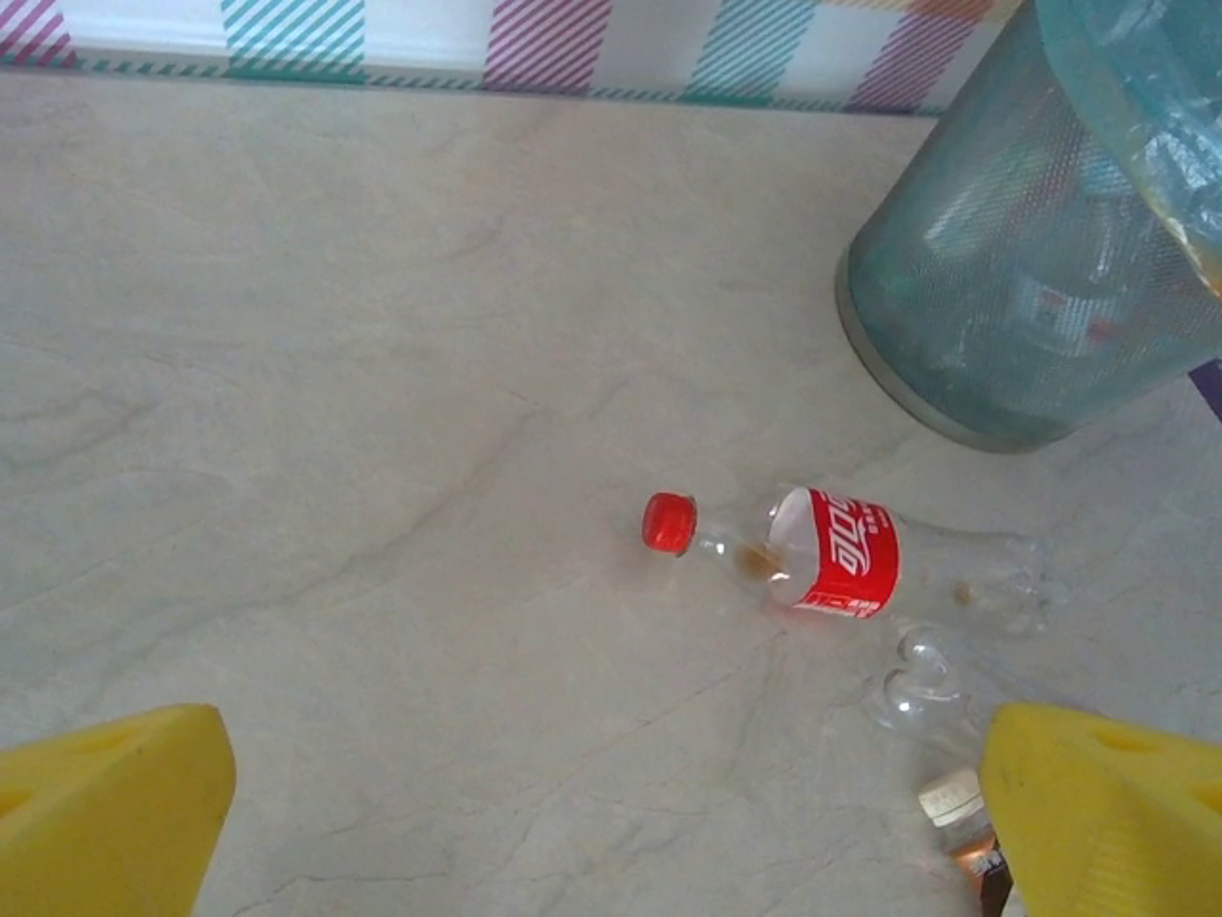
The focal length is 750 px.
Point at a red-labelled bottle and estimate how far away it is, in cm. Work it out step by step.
Pixel: (808, 549)
Opposite edges: (837, 612), (856, 499)
Span in the image = √((856 − 837)² + (612 − 499)²) = 115 px
Physical span ≈ 6.1 cm
Depth = focal length × physical span ÷ span in the image = 750 × 6.1 ÷ 115 = 39.8 cm
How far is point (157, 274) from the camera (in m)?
0.41
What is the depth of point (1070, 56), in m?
0.33
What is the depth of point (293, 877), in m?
0.30
